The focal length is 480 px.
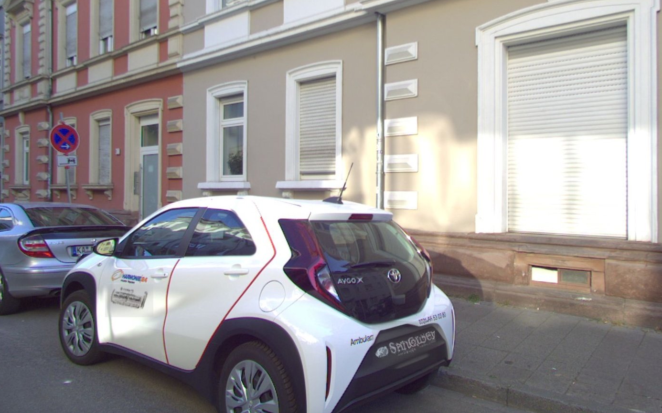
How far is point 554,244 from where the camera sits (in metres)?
5.69

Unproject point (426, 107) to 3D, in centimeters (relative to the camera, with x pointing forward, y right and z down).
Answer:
(671, 136, -137)

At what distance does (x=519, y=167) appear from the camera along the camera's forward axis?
6.21 metres

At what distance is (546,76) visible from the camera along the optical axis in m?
5.94

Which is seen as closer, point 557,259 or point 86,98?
point 557,259

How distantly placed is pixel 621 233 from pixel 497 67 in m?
2.43

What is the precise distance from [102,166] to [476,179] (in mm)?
11151

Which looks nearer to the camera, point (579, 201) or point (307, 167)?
point (579, 201)

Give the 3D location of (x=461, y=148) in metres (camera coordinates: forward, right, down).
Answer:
(6.41, 1.76, -0.78)

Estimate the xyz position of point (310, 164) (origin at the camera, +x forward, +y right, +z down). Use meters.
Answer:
(8.61, -0.37, -0.75)

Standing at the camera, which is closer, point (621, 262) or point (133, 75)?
point (621, 262)

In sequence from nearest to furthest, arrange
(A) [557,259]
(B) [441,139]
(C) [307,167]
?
(A) [557,259] < (B) [441,139] < (C) [307,167]

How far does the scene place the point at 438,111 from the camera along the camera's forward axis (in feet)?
21.6

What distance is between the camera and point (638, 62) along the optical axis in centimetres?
513

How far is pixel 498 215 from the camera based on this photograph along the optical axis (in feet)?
20.2

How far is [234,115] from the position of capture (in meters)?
10.6

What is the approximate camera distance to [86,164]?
13.9 meters

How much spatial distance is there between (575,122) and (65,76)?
14599 millimetres

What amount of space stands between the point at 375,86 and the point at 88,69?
10.0m

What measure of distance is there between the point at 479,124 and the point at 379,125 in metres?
1.60

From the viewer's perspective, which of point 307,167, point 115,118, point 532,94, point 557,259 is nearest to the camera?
point 557,259

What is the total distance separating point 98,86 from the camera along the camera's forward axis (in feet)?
42.0

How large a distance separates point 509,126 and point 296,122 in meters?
3.89
